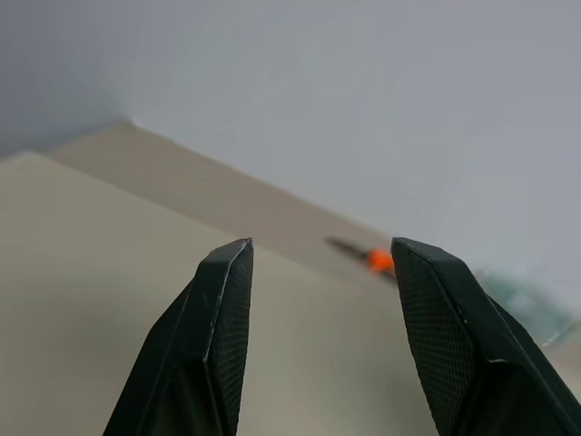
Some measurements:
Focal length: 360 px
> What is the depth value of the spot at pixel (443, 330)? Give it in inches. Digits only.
2.7
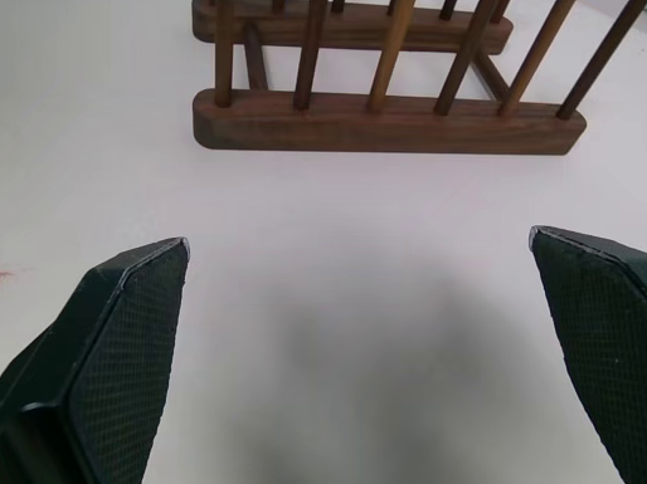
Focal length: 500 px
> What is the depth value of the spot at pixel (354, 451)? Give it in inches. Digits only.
5.9
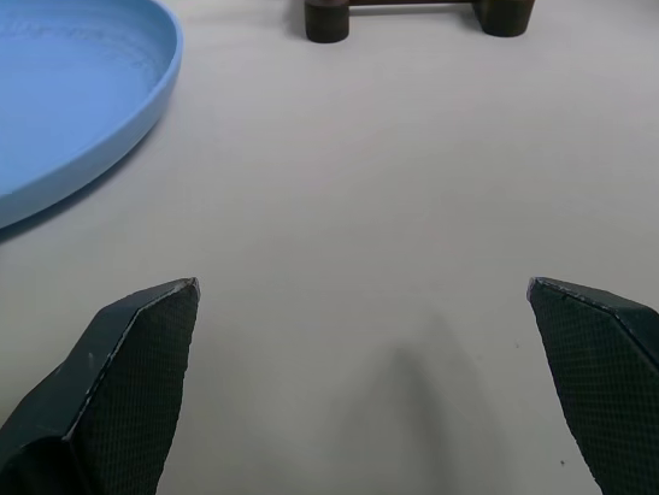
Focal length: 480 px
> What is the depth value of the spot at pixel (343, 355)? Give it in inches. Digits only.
5.1
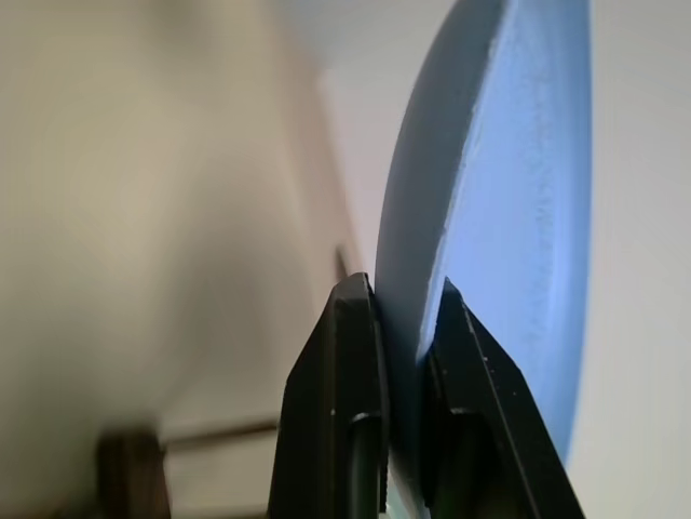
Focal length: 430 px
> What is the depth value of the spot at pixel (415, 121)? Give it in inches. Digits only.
3.0
